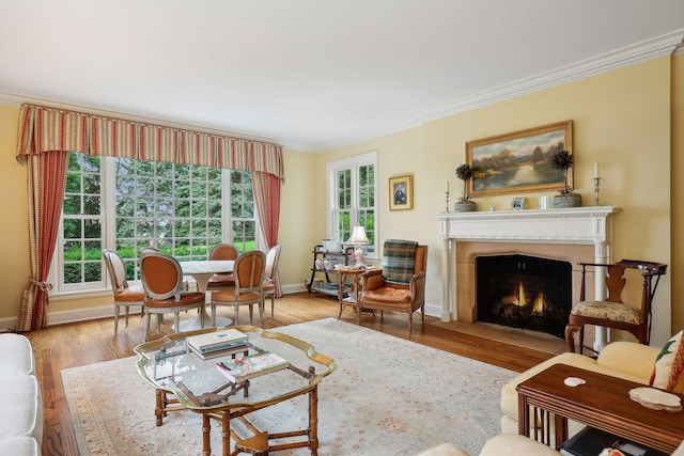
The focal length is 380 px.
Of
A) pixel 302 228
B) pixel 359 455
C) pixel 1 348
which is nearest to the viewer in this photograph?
pixel 359 455

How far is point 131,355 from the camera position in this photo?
3.55 metres

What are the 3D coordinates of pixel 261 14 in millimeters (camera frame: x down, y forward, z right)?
(-1558, 2746, -588)

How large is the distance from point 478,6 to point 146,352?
324 centimetres

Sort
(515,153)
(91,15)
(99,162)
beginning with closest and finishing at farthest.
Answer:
(91,15) → (515,153) → (99,162)

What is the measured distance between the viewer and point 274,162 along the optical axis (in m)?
6.48

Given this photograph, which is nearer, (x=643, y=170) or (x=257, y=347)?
(x=257, y=347)

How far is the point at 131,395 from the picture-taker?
267 centimetres

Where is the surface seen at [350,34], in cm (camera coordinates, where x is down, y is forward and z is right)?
(-156, 303, 6)

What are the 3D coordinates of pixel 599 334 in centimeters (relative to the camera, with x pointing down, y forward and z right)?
(98, 345, 235)

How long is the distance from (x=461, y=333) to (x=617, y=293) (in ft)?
5.04

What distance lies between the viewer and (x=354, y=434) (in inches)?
84.6

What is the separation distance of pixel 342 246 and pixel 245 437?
4.36 meters

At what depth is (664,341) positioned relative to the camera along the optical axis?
3195 millimetres

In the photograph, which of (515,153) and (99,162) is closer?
(515,153)

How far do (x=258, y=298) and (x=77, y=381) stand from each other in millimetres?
1834

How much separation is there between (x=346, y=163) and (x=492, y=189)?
2.80 metres

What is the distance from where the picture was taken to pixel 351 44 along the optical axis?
125 inches

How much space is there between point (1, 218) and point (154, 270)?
2.19 meters

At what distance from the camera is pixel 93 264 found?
5.05m

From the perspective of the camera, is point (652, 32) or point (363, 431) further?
point (652, 32)

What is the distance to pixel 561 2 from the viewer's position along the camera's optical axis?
2.62 meters

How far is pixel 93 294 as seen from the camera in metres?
4.98
